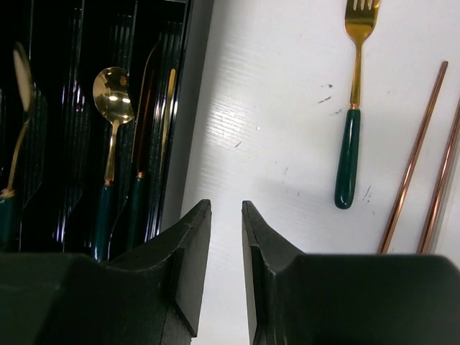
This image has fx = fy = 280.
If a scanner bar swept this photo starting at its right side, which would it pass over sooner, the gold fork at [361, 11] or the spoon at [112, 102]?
the gold fork

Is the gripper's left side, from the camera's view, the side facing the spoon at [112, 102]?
yes

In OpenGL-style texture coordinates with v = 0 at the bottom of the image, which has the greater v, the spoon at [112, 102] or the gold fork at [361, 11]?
the gold fork

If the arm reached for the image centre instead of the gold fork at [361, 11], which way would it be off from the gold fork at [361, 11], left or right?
left

